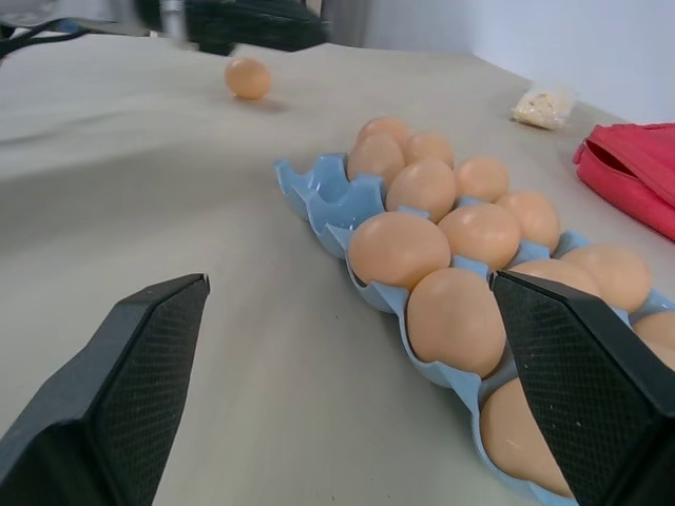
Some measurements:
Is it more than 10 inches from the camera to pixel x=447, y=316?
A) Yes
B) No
B
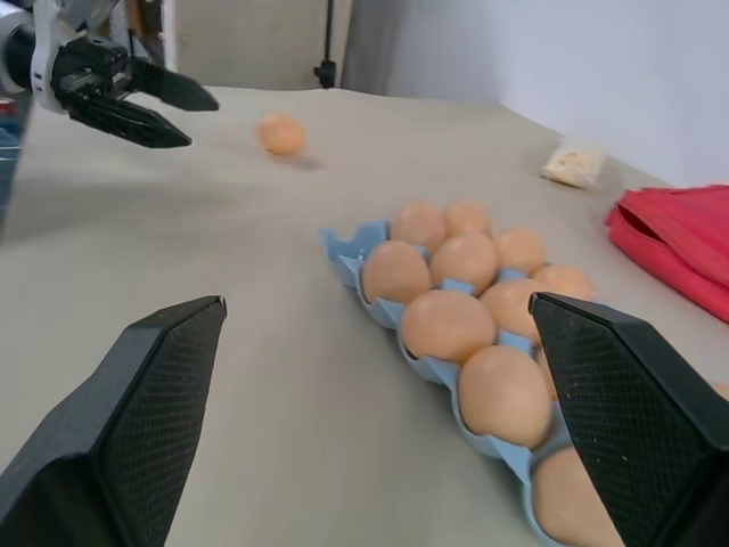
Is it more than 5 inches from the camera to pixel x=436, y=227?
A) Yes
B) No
A
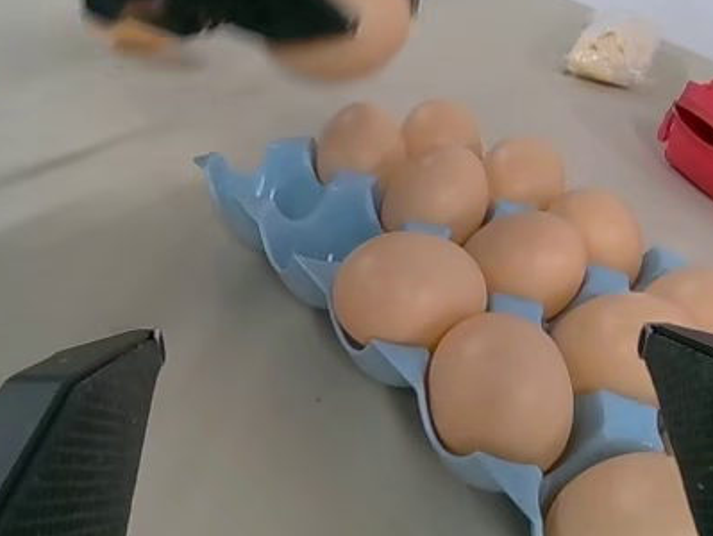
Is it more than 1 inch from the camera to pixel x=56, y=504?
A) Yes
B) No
A
